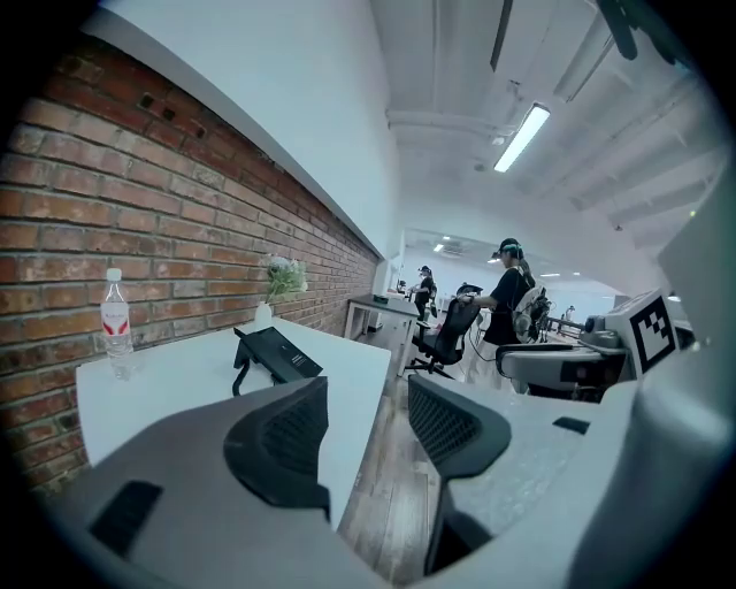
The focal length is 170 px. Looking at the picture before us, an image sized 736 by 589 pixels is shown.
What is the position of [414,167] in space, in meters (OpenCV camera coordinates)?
(0.801, -2.256, 2.665)

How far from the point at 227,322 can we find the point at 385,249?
2586 millimetres

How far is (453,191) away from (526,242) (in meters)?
1.62

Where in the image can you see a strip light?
(523,136)

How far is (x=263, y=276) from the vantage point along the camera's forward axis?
719mm

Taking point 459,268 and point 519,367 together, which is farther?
point 459,268

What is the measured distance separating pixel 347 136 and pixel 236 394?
1.29 meters

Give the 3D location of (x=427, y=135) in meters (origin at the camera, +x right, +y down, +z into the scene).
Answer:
(0.782, -2.158, 1.821)

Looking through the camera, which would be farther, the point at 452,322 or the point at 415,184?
the point at 415,184

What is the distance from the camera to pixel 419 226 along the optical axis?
3.03 metres

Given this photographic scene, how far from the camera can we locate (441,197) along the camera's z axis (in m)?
2.78

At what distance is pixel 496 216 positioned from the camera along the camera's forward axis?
2549 millimetres

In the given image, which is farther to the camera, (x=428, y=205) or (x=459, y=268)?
(x=459, y=268)

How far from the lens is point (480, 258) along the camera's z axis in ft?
12.17

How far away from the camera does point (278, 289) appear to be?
60.9cm

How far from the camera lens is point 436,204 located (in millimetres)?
2841

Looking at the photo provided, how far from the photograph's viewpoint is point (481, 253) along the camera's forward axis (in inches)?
144.21

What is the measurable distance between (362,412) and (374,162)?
1810 millimetres
